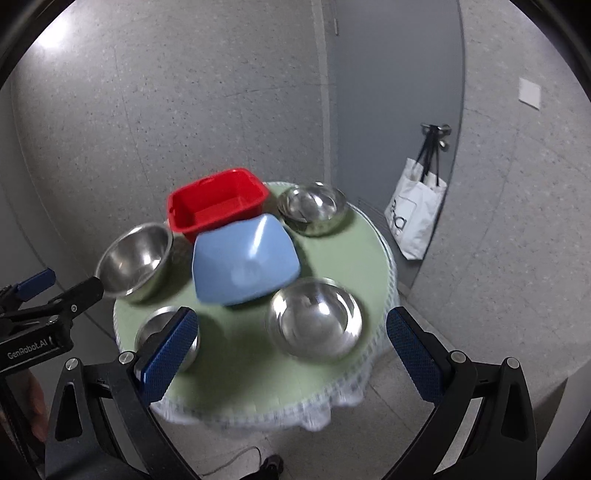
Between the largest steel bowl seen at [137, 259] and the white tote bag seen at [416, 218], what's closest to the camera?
The largest steel bowl

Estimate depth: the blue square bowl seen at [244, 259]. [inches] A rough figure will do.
17 in

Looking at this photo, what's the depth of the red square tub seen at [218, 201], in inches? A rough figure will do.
24 in

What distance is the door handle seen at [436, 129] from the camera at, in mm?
756 mm

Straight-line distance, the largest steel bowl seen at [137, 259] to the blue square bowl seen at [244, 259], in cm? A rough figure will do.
27 cm

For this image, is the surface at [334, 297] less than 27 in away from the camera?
Yes

